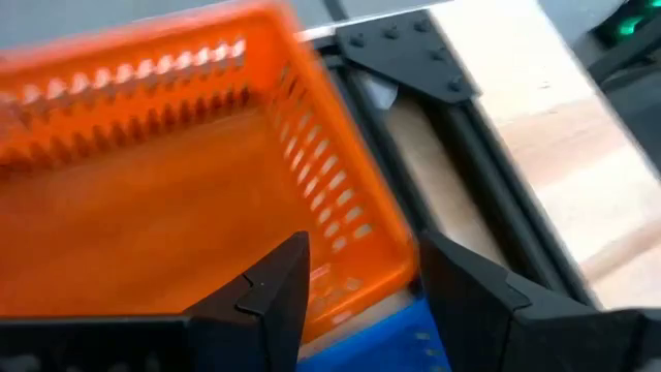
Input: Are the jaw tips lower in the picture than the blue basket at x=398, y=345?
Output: no
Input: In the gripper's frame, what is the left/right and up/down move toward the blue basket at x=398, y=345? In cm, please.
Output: 1.4 cm right, then 5.3 cm down
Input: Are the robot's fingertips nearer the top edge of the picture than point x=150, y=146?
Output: no
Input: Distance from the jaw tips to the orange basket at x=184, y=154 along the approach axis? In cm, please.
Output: approximately 6.2 cm
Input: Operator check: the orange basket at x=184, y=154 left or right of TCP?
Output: left
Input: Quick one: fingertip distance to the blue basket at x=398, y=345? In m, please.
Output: approximately 0.055 m
